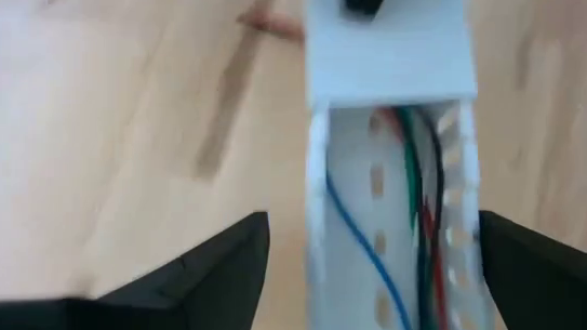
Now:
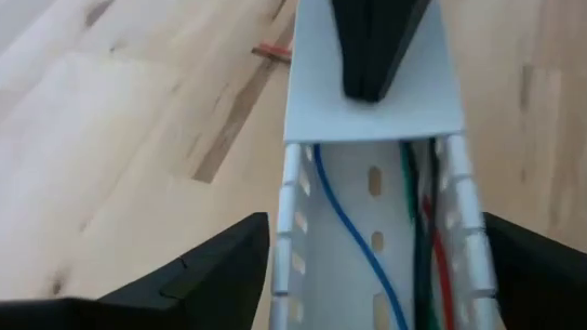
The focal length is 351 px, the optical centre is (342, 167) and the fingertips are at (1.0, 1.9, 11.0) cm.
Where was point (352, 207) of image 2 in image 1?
[355, 208]
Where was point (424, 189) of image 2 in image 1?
[427, 188]
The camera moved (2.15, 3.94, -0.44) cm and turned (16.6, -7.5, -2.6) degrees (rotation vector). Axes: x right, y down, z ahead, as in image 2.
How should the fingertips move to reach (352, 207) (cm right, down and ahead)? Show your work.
Match in image 1: (355, 208)
Lens distortion: small
With the camera's turn undone = (355, 208) rotated by (-16.6, 7.5, 2.6) degrees = (400, 321)
Disparity in y = 321 - 207 = 114 px
Pixels from centre = 321 - 167 = 154 px
Depth = (focal length * move down - pixels from centre * move ahead) / disparity = (351 * 3.94 - 154 * (-0.44)) / 114 = (1382.94 - (-67.76)) / 114 = 1450.7 / 114 = 12.7 cm
Right of the camera = (x - centre x) * depth / focal length = (352 - 342) * 12.7 / 351 = 0.4 cm
Down from the camera = (y - centre y) * depth / focal length = (207 - 167) * 12.7 / 351 = 1.4 cm
From the fingertips = (right, down, depth) - fingertips = (0.4, 1.4, 12.7) - (1.0, 1.9, 11.0) = (-0.6, -0.5, 1.7) cm
Is that point where the fingertips would close? no
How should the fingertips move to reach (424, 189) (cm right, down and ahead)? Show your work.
Match in image 1: (427, 188)
Lens distortion: small
With the camera's turn undone = (427, 188) rotated by (-16.6, 7.5, 2.6) degrees = (482, 304)
Disparity in y = 304 - 189 = 115 px
Pixels from centre = 304 - 167 = 137 px
Depth = (focal length * move down - pixels from centre * move ahead) / disparity = (351 * 3.94 - 137 * (-0.44)) / 115 = (1382.94 - (-60.28)) / 115 = 1443.22 / 115 = 12.5 cm
Right of the camera = (x - centre x) * depth / focal length = (424 - 342) * 12.5 / 351 = 2.9 cm
Down from the camera = (y - centre y) * depth / focal length = (189 - 167) * 12.5 / 351 = 0.8 cm
From the fingertips = (right, down, depth) - fingertips = (2.9, 0.8, 12.5) - (1.0, 1.9, 11.0) = (1.9, -1.1, 1.5) cm
Is that point where the fingertips would close? no
